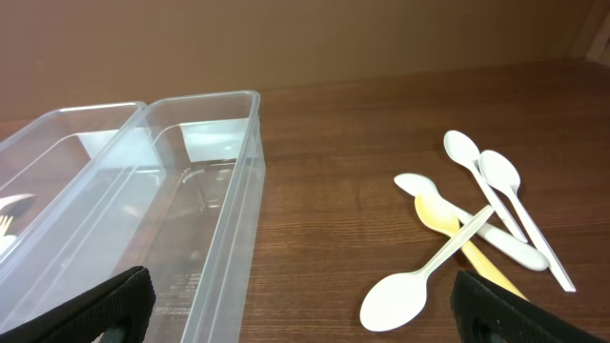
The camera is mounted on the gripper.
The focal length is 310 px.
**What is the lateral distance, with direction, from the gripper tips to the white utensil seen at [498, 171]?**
right by 21.3 cm

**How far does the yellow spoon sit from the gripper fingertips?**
23.8 cm

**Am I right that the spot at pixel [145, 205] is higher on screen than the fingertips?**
yes

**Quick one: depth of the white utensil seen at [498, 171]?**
33.4 cm

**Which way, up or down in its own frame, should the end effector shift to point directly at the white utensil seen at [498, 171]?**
down

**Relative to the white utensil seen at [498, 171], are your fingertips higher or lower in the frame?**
lower

